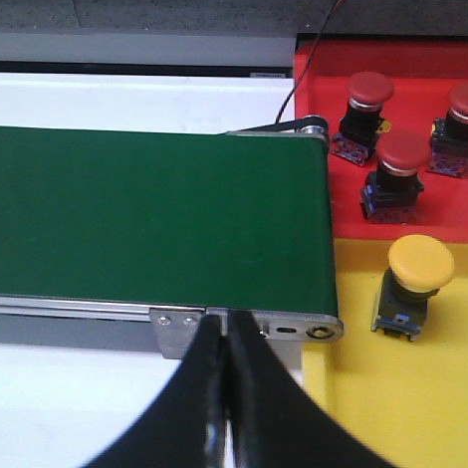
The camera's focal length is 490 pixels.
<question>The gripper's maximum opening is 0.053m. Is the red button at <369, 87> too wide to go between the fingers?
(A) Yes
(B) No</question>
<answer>B</answer>
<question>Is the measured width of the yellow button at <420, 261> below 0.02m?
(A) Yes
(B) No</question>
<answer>B</answer>
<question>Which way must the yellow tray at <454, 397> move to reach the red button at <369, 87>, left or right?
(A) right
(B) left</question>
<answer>B</answer>
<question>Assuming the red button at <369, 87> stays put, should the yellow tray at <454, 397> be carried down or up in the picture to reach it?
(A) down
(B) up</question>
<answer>B</answer>
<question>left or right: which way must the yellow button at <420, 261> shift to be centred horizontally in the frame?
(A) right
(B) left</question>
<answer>B</answer>
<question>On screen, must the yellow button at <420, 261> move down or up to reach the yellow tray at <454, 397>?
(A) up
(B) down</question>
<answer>B</answer>
